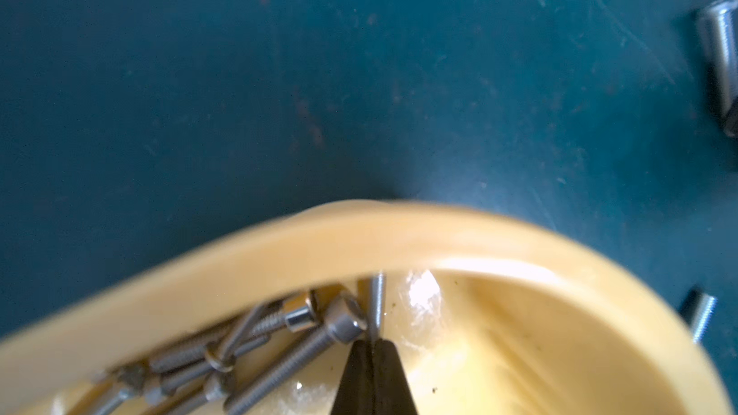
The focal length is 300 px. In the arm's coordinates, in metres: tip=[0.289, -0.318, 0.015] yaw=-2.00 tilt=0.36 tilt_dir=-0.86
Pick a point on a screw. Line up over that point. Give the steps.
Screw: pixel (345, 325)
Spot straight below the gripper: (374, 352)
Offset right in the image: about -0.009 m
Offset up in the image: about 0.015 m
Image right, in the arm's axes = (cos(yaw), sin(yaw)) = (cos(-2.00), sin(-2.00)) = (-0.416, -0.909)
Image up, in the arm's axes = (-sin(yaw), cos(yaw)) = (0.909, -0.416)
Move = offset right * image right + offset up * image up = -0.009 * (-0.416, -0.909) + 0.015 * (0.909, -0.416) = (0.017, 0.002) m
New position = tip + move = (0.289, -0.318) + (0.017, 0.002) = (0.306, -0.316) m
Distance to move = sqrt(0.017^2 + 0.002^2) = 0.017 m
Lined up to begin with (within 0.02 m)? 0.017 < 0.02, so yes
